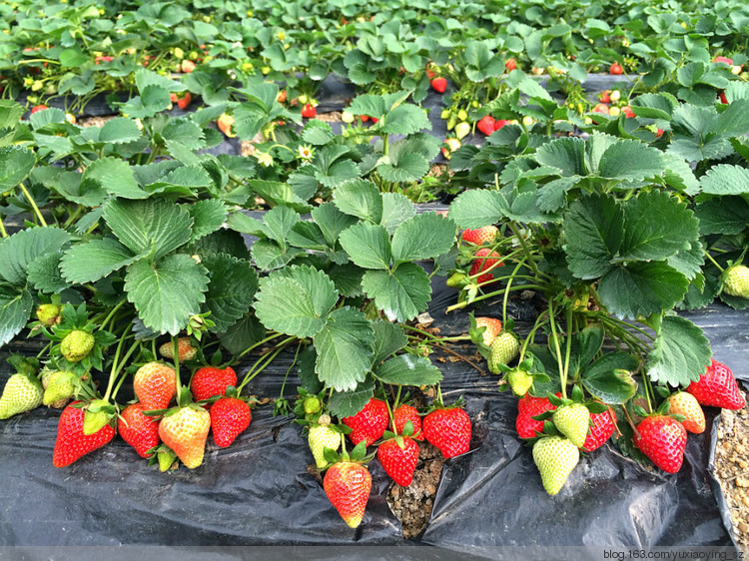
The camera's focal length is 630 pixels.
3D dist the red ripe strawberry at (76, 437) to the yellow-green unripe strawberry at (555, 461)	32 centimetres
the cluster of strawberries at (388, 452) tip-to-tip length	11 centimetres
the yellow-green unripe strawberry at (555, 461) breadth	3 centimetres
the red ripe strawberry at (76, 437) estimated length	5 centimetres
sensor-to-cluster of strawberries at (388, 452) distance	43 centimetres
